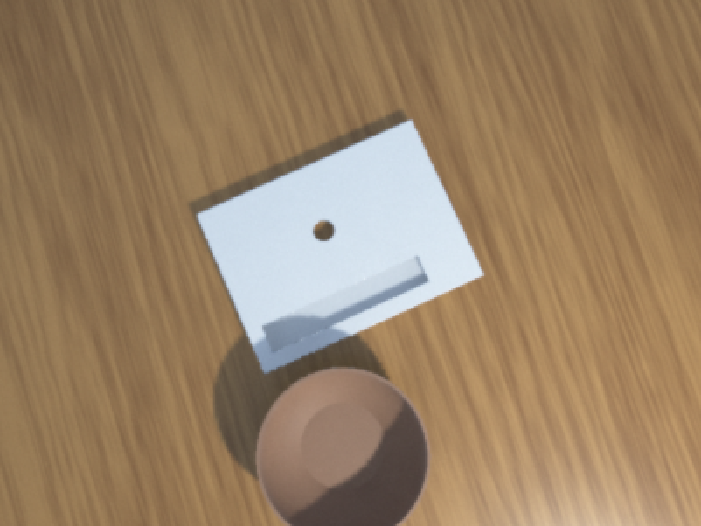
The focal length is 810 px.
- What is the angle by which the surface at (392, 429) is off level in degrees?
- approx. 35°
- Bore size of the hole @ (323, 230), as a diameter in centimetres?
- approx. 1.4 cm
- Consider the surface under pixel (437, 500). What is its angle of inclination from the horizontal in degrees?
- approx. 0°
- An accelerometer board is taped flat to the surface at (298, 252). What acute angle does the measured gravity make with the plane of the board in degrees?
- approx. 90°
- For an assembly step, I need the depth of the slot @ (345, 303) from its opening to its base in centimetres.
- approx. 0.6 cm
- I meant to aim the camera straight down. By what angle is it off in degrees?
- approx. 2°
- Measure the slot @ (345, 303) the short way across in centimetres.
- approx. 1.8 cm
